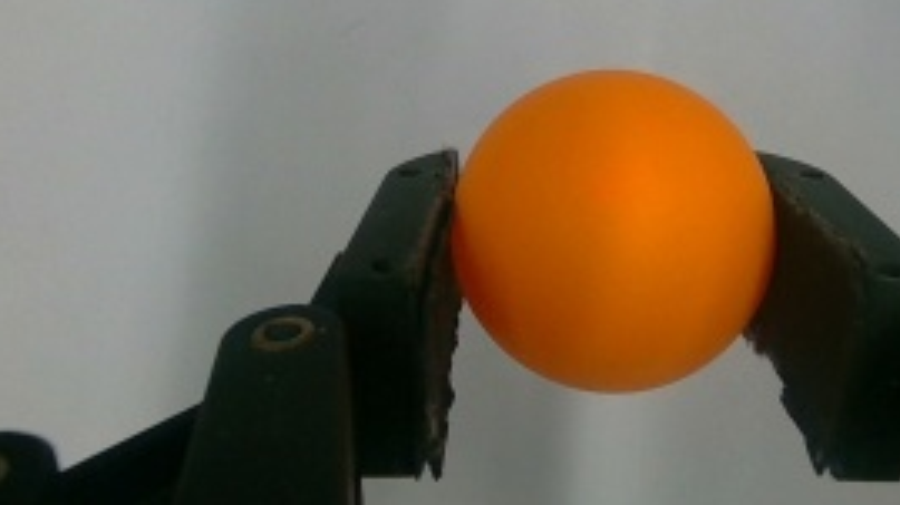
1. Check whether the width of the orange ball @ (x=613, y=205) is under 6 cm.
yep
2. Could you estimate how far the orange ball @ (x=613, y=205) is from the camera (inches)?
around 2.8 in
